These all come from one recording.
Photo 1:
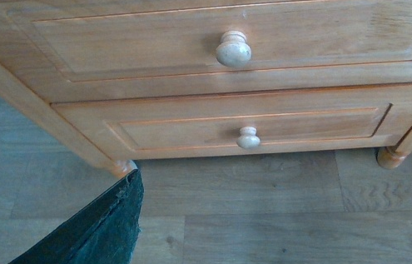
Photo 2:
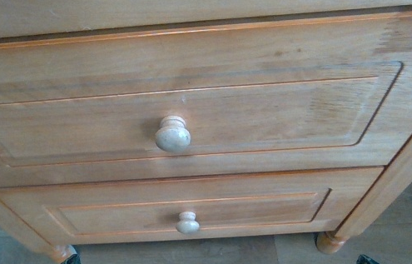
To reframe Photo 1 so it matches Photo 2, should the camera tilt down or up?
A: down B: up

B

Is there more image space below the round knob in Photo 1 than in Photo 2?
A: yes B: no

A

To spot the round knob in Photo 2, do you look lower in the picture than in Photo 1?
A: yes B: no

A

